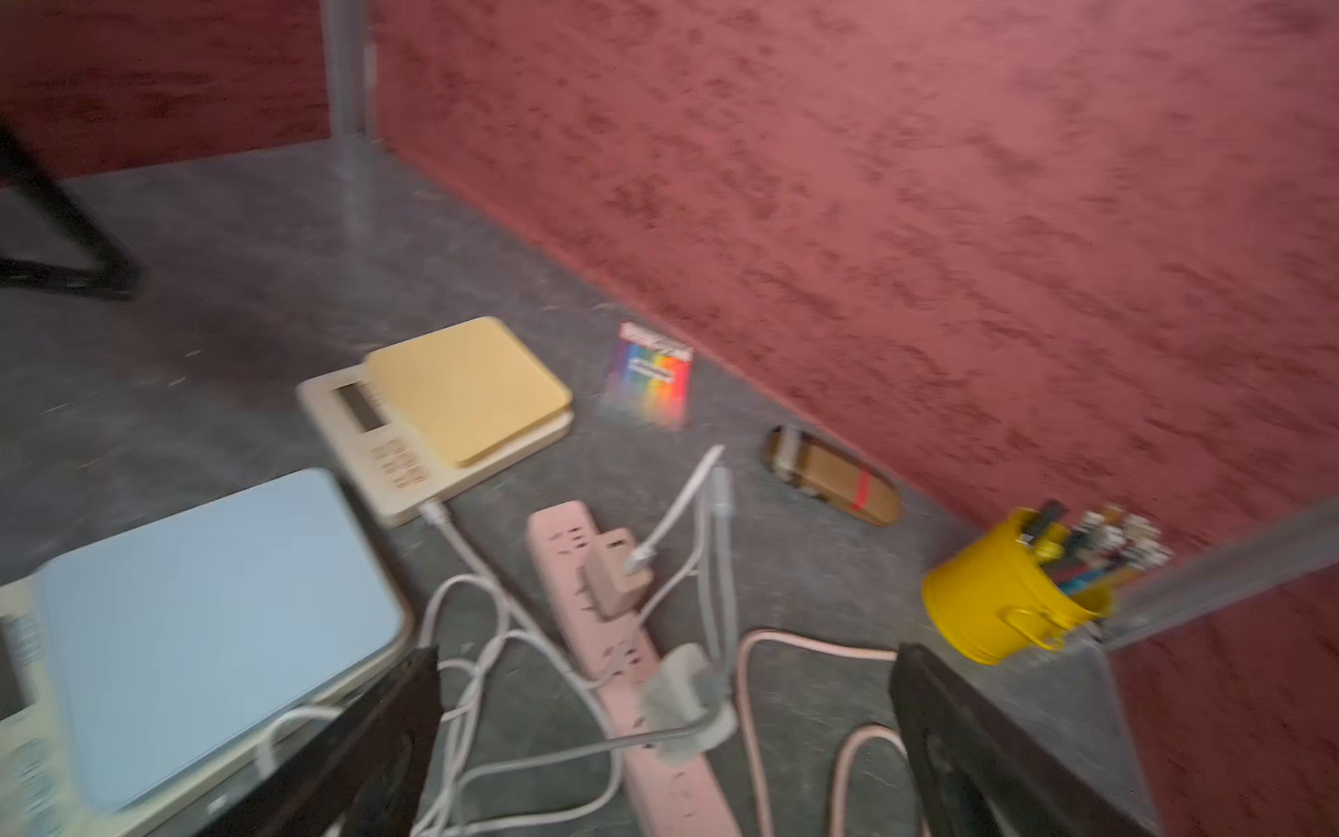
The pink power strip stays where it is. Does the scale seen at 448,405 need to be moved left or right to reach it?
right
Fingers open to 10 centimeters. Is the scale seen at 448,405 narrow enough for them?
no
With the pink power strip as the fixed target, is the small plug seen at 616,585 moved down or up in the image?
down
To land on the small plug, should the scale seen at 448,405 move up or down on screen?
down
